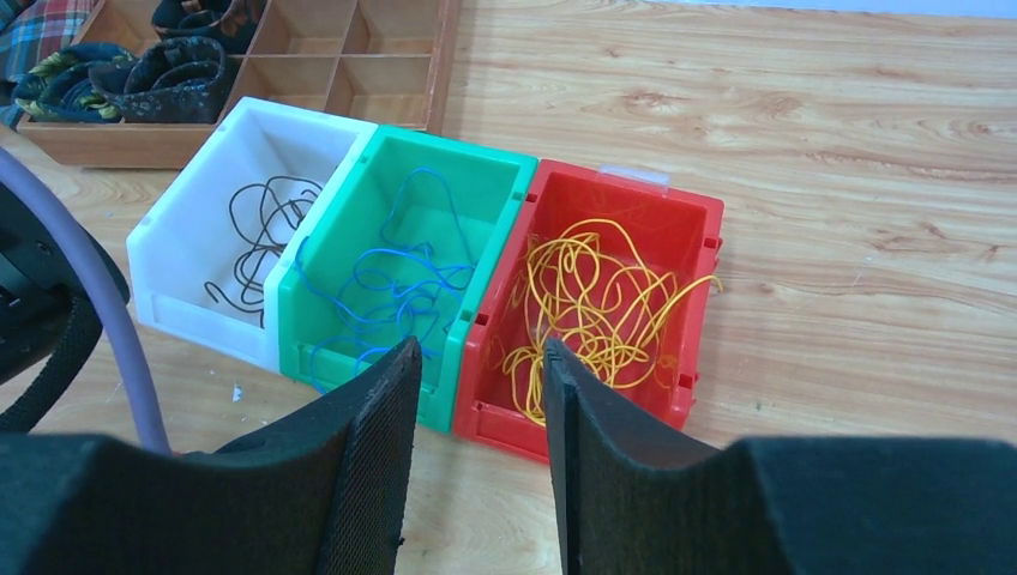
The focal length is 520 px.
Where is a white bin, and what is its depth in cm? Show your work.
Location: (274, 138)
Edge pixels: (188, 341), (283, 105)
Span in pixels = sqrt((283 - 188)**2 + (341 - 105)**2) = 254 px
Actual span ~ 18.5 cm
Distance = focal length * actual span / span in pixels = 520 * 18.5 / 254 = 37.9 cm
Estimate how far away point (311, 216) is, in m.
0.34
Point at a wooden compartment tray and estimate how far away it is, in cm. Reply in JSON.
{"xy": [348, 56], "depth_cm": 45.3}
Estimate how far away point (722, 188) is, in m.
0.42
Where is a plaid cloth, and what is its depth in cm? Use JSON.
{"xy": [47, 23], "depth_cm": 50.9}
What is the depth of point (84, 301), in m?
0.18
